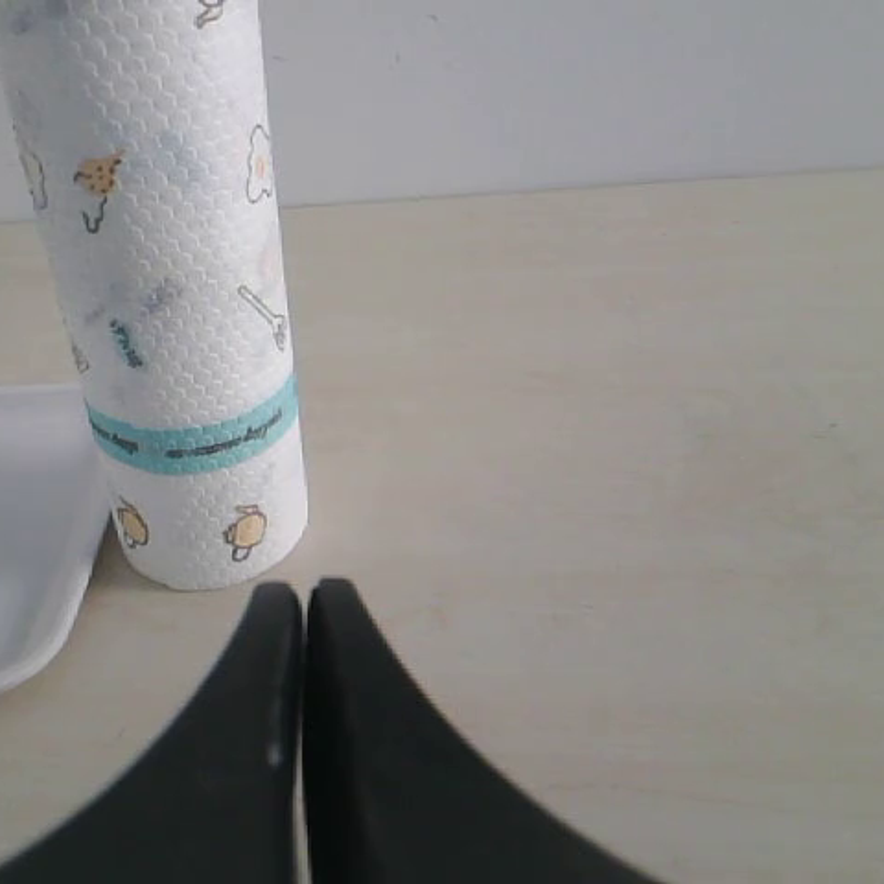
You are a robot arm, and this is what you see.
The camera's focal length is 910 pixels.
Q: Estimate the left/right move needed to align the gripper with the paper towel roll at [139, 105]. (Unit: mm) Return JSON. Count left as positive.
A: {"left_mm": 46}
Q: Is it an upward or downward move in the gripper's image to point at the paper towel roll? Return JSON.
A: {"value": "up"}
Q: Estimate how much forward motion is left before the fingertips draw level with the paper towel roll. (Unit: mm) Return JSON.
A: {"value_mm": 171}
